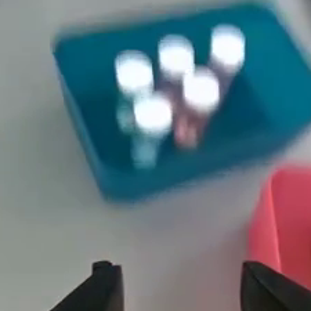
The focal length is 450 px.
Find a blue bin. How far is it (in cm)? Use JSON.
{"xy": [180, 173], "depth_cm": 32.2}
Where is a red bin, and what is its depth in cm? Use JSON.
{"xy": [288, 220], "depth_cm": 34.5}
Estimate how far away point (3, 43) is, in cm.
38.7
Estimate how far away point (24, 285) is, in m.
0.306
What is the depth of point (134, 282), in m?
0.315
